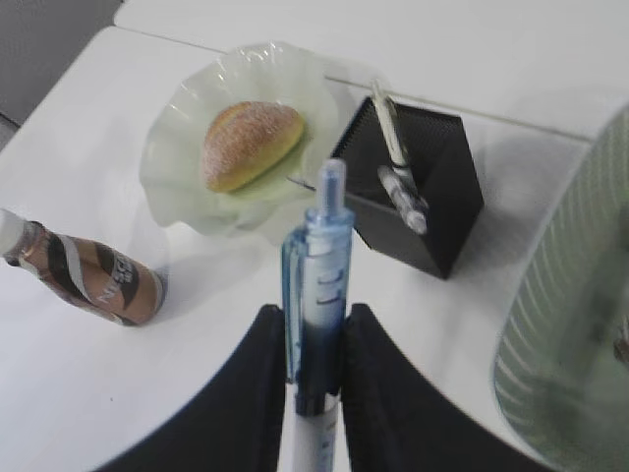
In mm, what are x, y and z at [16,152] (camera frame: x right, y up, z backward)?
(-460, 99, -745)

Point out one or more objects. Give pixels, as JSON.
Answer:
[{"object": "blue-clear pen", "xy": [317, 284]}]

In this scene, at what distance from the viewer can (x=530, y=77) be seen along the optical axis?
419mm

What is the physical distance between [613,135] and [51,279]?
0.412m

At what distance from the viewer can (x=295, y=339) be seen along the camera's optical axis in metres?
0.110

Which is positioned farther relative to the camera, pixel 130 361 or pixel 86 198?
pixel 86 198

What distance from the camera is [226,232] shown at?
0.480 metres

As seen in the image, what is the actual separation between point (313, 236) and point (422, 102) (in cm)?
38.8

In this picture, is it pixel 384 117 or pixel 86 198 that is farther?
pixel 86 198

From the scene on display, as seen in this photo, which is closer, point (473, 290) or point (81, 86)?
point (473, 290)

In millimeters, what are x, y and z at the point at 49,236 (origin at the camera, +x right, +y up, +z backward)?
(-214, -15, -389)

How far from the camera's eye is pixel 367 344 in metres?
0.095

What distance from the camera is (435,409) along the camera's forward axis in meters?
0.074

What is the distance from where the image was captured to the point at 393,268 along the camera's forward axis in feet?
1.280

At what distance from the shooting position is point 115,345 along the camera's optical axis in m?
0.475

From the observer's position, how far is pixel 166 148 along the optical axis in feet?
1.674

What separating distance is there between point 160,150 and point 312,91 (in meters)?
0.170

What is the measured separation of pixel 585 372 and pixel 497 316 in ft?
0.202
